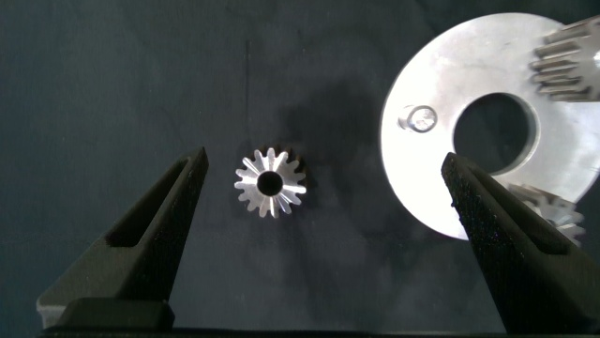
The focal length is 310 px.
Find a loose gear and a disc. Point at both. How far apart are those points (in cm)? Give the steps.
Loose gear: pixel (270, 181), depth ≈ 17.7 cm
Disc: pixel (423, 178), depth ≈ 18.7 cm
Gap across the image ≈ 9.3 cm
Depth gap = 18.7 − 17.7 = 1.0 cm
Straight-line distance = √(gap across the image² + depth gap²) = √(9.3² + 1.0²) = 9.4 cm
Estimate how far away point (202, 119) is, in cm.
19.1
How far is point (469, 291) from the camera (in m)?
0.208
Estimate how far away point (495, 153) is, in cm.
18.8
